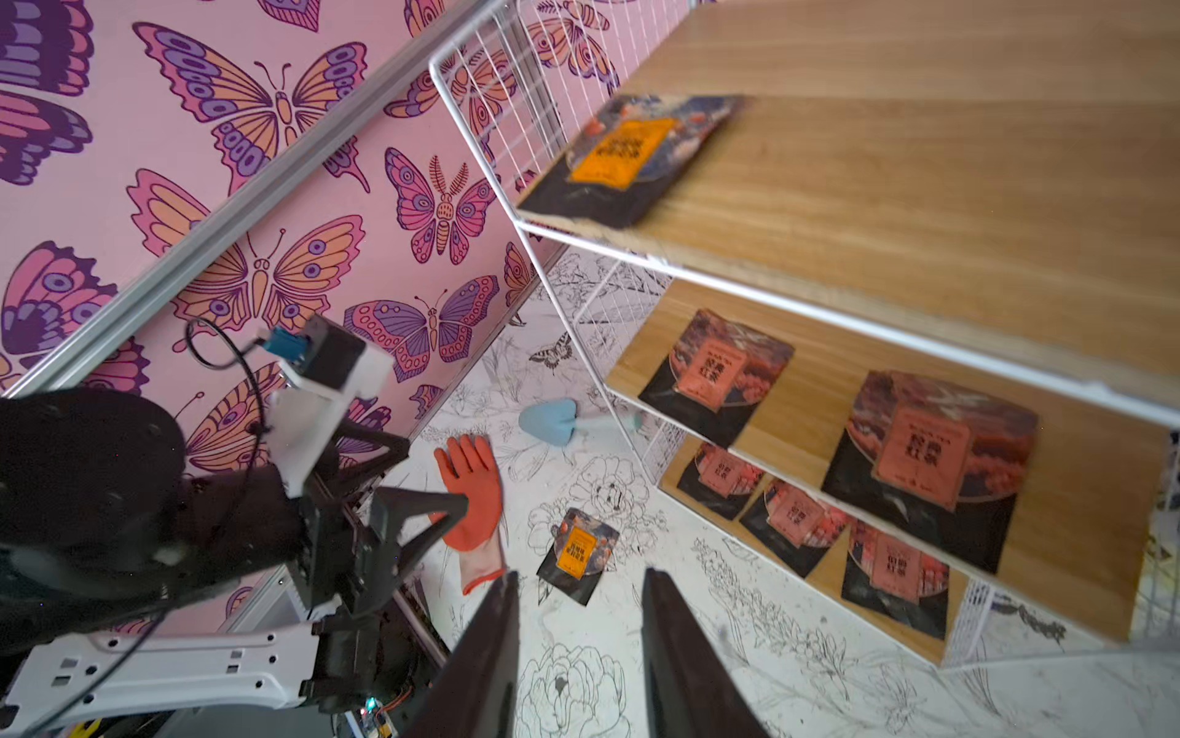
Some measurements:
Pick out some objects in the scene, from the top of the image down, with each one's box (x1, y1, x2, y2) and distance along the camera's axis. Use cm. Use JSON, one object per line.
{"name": "black snack pouch", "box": [519, 94, 739, 228], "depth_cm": 19.6}
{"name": "black snack pouch", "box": [639, 309, 794, 448], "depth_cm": 30.9}
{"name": "black snack pouch", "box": [822, 371, 1039, 573], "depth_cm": 22.9}
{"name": "light blue plastic scoop", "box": [519, 398, 641, 446], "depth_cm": 64.3}
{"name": "black snack pouch", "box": [677, 442, 765, 520], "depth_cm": 49.8}
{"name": "black snack pouch", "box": [741, 478, 850, 578], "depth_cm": 44.6}
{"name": "black snack pouch", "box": [537, 508, 619, 606], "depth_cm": 52.7}
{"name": "black snack pouch", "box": [841, 521, 950, 640], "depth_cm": 40.1}

